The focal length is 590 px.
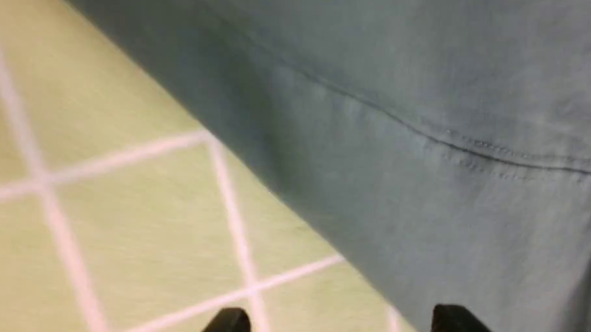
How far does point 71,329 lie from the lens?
15.0cm

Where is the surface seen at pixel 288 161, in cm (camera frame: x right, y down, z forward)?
(-0.2, -0.1, 15.4)

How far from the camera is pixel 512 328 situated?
0.197m

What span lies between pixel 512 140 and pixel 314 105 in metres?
0.064

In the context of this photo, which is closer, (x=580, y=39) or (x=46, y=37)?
(x=46, y=37)

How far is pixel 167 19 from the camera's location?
0.137 metres

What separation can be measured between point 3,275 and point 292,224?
7.1 cm

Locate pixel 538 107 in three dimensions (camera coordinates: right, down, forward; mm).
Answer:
(73, -17, 174)

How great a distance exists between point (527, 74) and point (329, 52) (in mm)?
63

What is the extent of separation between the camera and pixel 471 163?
17.1 cm

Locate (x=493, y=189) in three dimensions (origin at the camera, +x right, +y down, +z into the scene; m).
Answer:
(0.060, 0.007, 0.175)

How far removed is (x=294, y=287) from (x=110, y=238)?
0.052 meters

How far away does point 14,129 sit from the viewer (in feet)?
0.439

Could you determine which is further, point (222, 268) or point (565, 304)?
point (565, 304)

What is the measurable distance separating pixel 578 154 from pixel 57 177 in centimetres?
15.1

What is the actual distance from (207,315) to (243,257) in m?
0.019

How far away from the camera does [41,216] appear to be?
5.53 inches

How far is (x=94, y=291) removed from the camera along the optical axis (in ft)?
0.489

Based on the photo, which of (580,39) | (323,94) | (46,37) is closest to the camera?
(46,37)

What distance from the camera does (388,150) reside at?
0.161 metres

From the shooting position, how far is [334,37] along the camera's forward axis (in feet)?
0.493

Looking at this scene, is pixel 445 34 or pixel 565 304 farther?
pixel 565 304

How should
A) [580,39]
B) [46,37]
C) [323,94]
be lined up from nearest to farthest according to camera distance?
[46,37] < [323,94] < [580,39]
